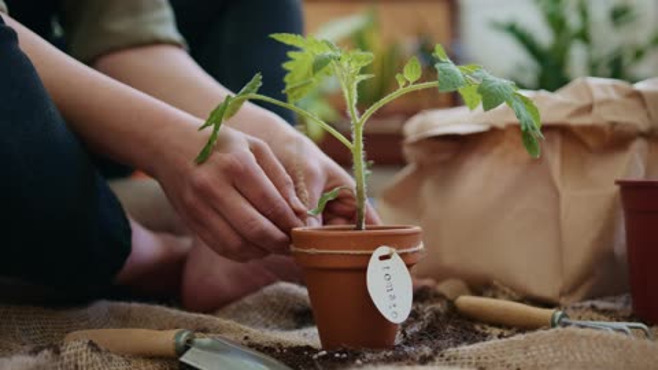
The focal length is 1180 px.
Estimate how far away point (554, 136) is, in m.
1.306
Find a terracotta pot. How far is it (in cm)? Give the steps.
Position in the image: (348, 281)
Endpoints: (348, 226), (350, 347)
Apparent size = √((350 - 348)² + (347 - 226)²) = 121 px
True size ≈ 10.0 cm
Distance = focal length × true size / apparent size = 1180 × 10.0 / 121 = 97.5 cm
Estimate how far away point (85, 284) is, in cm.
116.9
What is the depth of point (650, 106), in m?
1.276
